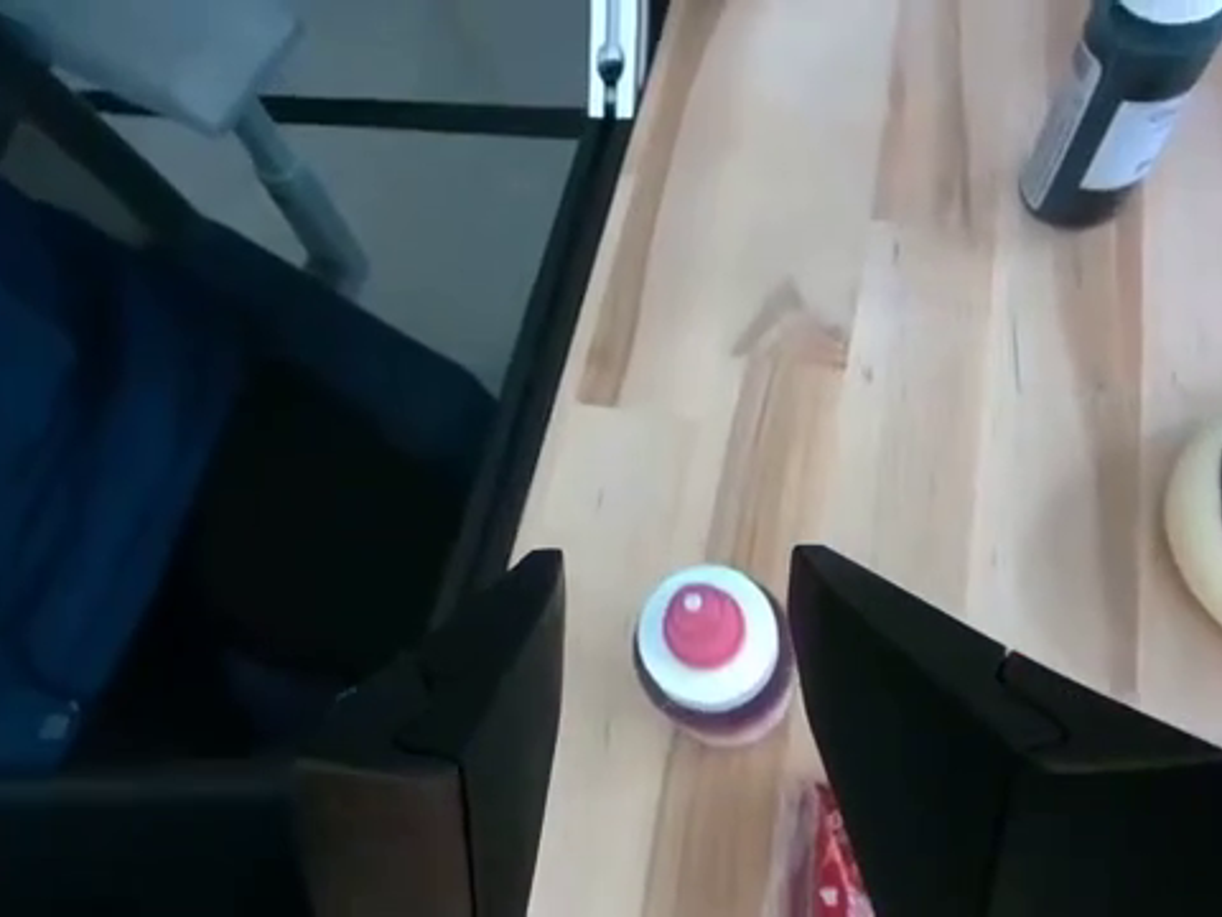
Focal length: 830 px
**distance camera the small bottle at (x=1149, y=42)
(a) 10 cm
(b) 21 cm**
b

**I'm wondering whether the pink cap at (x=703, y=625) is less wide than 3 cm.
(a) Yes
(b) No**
a

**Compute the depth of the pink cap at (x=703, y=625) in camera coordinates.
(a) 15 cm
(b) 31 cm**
a

